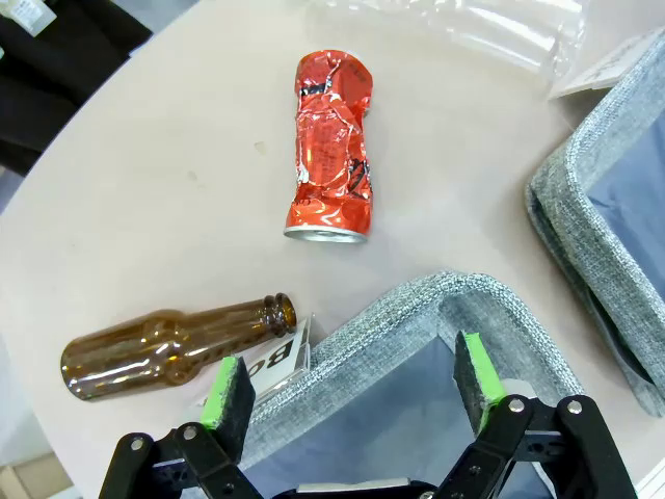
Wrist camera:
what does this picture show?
A wrist camera view of a pale table with a crushed red can, a brown bottle and two grey fabric bins, with black gripper fingers at the bottom.
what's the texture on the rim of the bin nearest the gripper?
woven, speckled grey fabric
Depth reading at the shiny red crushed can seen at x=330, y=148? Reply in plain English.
21.8 centimetres, roughly.
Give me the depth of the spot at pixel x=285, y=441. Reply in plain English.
Estimated at 24.1 centimetres.
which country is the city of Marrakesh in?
Morocco
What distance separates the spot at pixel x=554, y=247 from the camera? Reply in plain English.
Somewhere near 22.2 centimetres.
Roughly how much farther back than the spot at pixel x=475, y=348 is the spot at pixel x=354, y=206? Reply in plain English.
Around 8.4 centimetres, I think.
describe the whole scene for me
A gripper with green-marked fingertips is above a grey fabric bin on a pale table. A brown glass bottle lies on its side to the left, and a crushed red can lies further back. Another fabric bin sits on the right, with some clear plastic near the top edge.
